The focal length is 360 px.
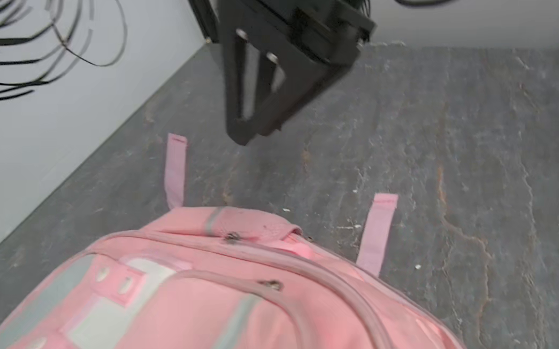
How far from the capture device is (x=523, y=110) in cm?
40.8

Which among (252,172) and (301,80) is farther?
(252,172)

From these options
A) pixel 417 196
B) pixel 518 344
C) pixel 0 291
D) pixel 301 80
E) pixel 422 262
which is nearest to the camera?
pixel 301 80

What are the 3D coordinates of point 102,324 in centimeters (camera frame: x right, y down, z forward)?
(-11.9, 9.7, 25.0)

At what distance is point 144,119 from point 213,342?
540 mm

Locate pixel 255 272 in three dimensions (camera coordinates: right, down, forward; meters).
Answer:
(-0.014, 0.060, 0.228)

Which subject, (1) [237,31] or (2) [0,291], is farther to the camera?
(2) [0,291]

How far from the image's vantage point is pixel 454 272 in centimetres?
29.9

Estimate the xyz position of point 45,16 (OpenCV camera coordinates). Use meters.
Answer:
(-0.338, -0.210, 0.623)

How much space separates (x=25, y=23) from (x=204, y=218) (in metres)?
0.45

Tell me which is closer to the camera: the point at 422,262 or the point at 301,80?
the point at 301,80

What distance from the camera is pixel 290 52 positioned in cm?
20.4

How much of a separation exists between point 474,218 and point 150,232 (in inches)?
11.92

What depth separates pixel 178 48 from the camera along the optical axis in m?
0.80

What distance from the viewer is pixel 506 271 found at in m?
0.28

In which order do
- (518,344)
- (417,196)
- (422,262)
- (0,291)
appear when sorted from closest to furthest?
(518,344), (422,262), (417,196), (0,291)

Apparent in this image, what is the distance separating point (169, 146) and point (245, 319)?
0.43 metres

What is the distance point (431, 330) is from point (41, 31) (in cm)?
67.2

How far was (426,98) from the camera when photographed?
0.48 m

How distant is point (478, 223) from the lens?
32.5 cm

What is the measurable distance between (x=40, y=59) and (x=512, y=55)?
2.255 ft

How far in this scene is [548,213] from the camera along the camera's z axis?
0.31m

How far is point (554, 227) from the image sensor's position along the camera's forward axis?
0.30m
